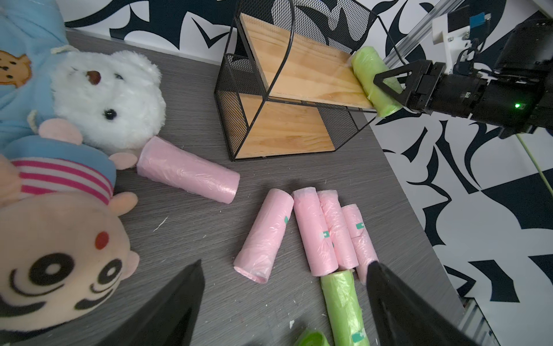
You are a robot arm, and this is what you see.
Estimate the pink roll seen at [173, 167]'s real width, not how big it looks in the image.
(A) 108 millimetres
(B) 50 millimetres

B

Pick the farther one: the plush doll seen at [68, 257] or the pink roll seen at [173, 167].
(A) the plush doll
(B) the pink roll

B

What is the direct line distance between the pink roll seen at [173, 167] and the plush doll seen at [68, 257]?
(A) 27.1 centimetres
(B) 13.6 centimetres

B

